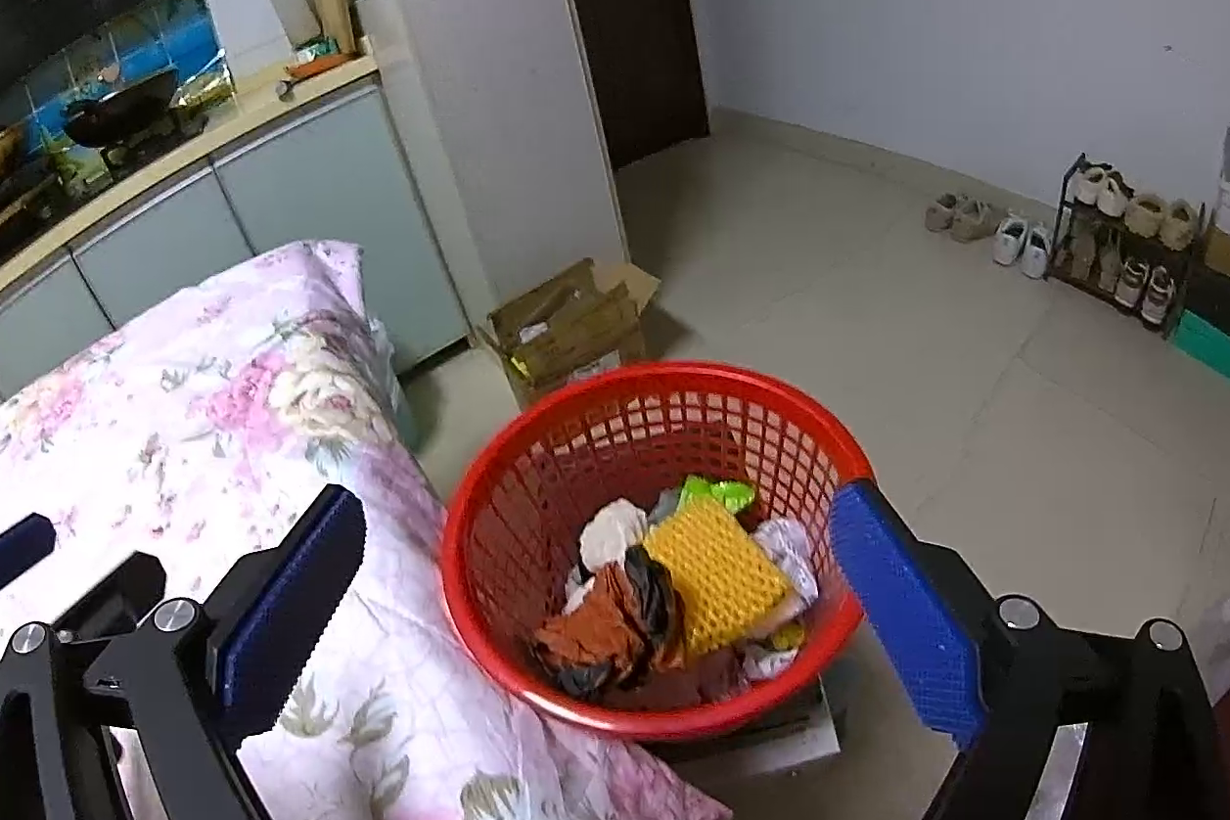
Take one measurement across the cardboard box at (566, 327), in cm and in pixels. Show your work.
Physical span ≈ 33.0 cm
Opposite edges: (498, 356), (654, 292)
Span in pixels = sqrt((654 - 498)^2 + (356 - 292)^2) = 169 px
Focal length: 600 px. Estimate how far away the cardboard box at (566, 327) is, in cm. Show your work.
Depth = focal length * physical span / span in pixels = 600 * 33.0 / 169 = 117.2 cm
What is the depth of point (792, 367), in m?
1.25
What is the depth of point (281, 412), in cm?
34.8
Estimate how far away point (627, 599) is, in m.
0.28
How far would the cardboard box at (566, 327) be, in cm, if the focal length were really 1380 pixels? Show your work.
Depth = focal length * physical span / span in pixels = 1380 * 33.0 / 169 = 269.5 cm
